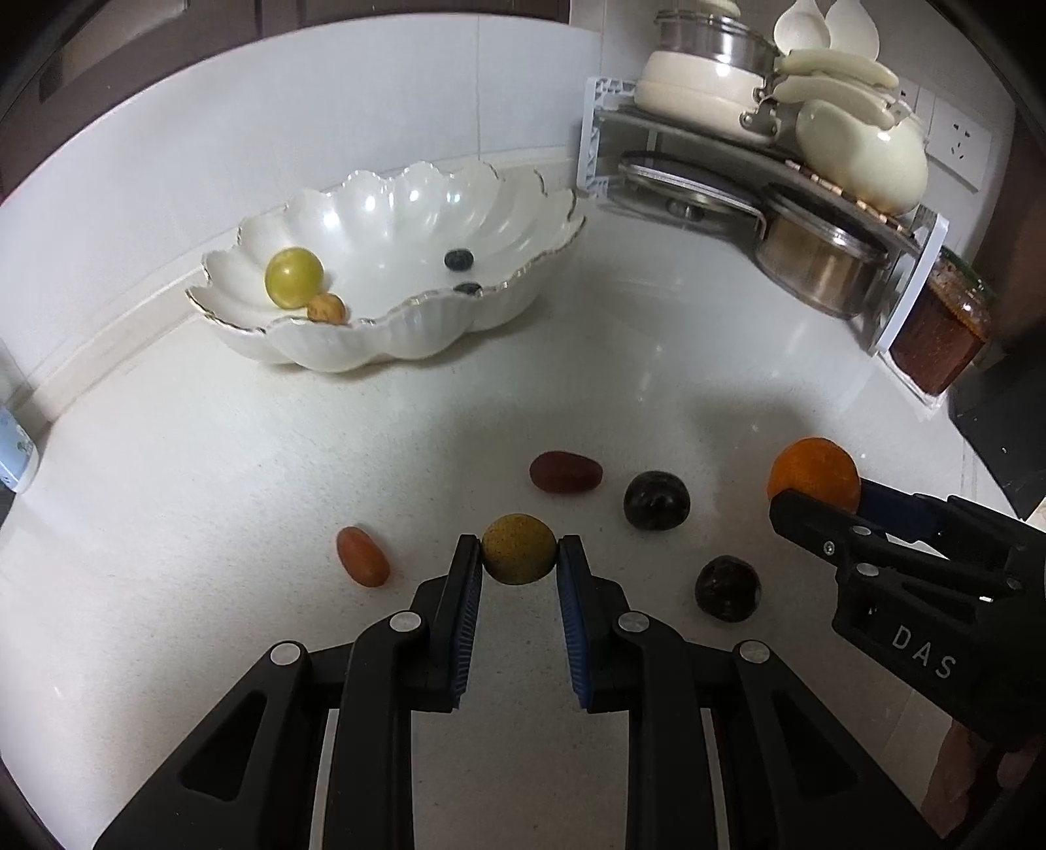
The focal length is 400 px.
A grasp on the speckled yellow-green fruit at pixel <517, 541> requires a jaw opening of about twenty-two millimetres.
